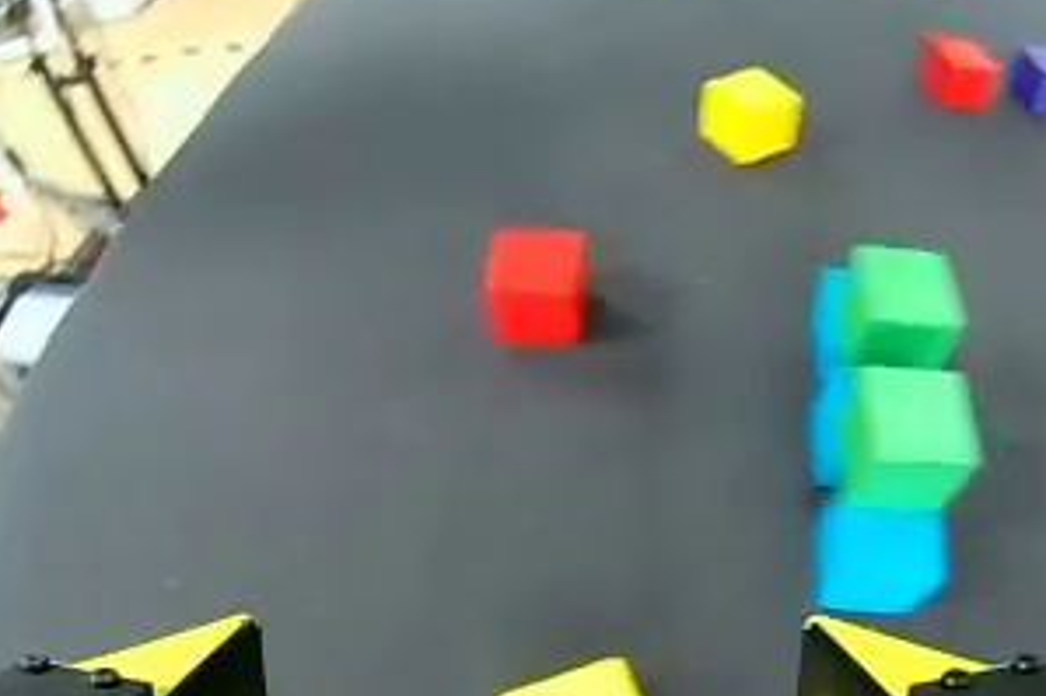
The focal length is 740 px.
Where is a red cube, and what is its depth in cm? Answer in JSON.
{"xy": [540, 264], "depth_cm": 25.5}
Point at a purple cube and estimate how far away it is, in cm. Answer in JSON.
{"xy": [1044, 78], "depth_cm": 33.3}
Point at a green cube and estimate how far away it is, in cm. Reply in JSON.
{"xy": [904, 288], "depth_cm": 20.3}
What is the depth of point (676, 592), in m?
0.214
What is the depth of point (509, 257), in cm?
25.8
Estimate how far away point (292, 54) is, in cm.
42.0
